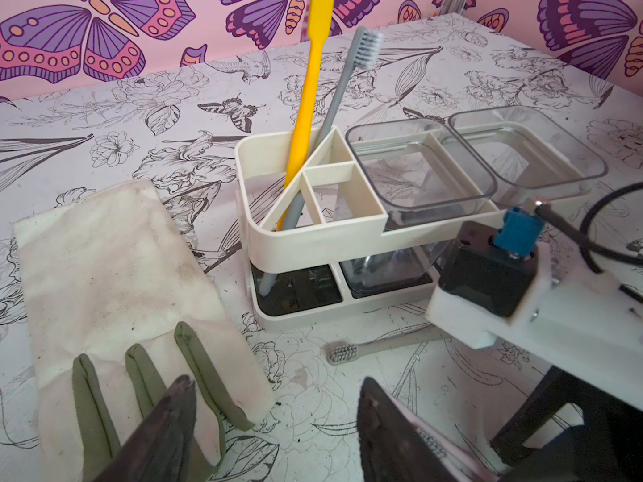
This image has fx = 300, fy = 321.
In this wrist-cam shot, is the beige brush at [373, 345] on the left or the right side of the fingers?
Answer: right
what's the side-to-side gap from the fingers to the glove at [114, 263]
I need it in meters. Count right as positive.
Answer: -0.139
Before approaching the grey brush at [337, 100], how far must I move horizontally and vertically to be lined up (meters)? Use signs: + is right and up.
Answer: [+0.038, +0.067]
How far does the toothbrush holder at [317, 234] sit from the gripper fingertips (meters)?
Answer: 0.073
If the hand keeps moving straight where it points, how far until the fingertips are level with the grey brush at [337, 100] (meters)?
Answer: 0.142
How far should I advance the hand so its fingertips are level with the beige brush at [373, 345] (meters)?
Answer: 0.099
Going 0.24 meters along the direction the fingers point: short of the glove still?
Answer: no
